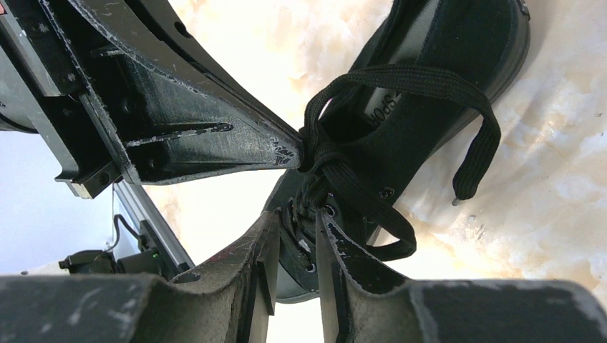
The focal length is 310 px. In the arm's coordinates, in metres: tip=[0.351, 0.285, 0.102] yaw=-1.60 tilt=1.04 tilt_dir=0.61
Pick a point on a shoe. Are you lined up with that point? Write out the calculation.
Shoe: pixel (441, 58)
Going straight down, the gripper lands at: (388, 195)
Gap right in the image ~ 0.056 m
Gap up in the image ~ 0.069 m
Image right, in the arm's axes = (cos(yaw), sin(yaw)) = (cos(-1.60), sin(-1.60)) = (-0.029, -1.000)
Image up, in the arm's axes = (-sin(yaw), cos(yaw)) = (1.000, -0.029)
Move = gap right * image right + gap up * image up = 0.056 * (-0.029, -1.000) + 0.069 * (1.000, -0.029) = (0.067, -0.058) m
Target = tip + move = (0.351, 0.285) + (0.067, -0.058) = (0.418, 0.227) m
Distance to move = sqrt(0.067**2 + (-0.058)**2) = 0.089 m
Lined up (within 0.02 m)? 0.089 >= 0.02, so no
